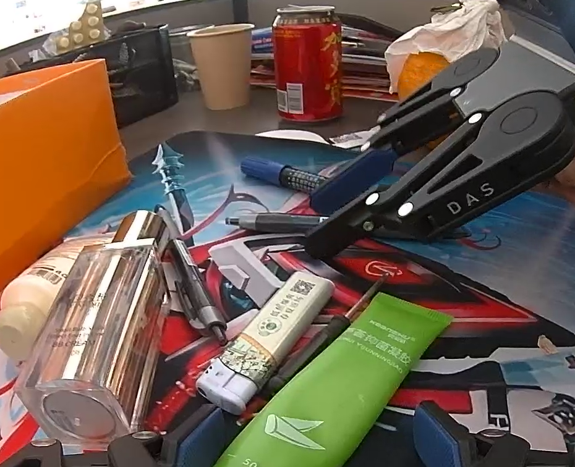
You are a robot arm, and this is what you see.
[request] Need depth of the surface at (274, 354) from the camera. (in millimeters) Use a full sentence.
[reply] The surface at (274, 354) lies at roughly 175 mm from the camera.
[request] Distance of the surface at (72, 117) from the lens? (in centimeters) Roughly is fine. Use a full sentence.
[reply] The surface at (72, 117) appears at a camera distance of 26 cm.
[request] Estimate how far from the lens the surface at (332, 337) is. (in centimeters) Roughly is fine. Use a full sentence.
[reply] The z-distance from the camera to the surface at (332, 337) is 18 cm.
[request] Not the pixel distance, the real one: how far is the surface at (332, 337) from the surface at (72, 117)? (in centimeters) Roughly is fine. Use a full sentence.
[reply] Between the surface at (332, 337) and the surface at (72, 117), the distance is 21 cm.
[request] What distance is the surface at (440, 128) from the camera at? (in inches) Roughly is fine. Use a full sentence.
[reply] The surface at (440, 128) sits 9 in from the camera.
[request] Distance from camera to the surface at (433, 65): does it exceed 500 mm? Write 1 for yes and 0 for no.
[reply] 0
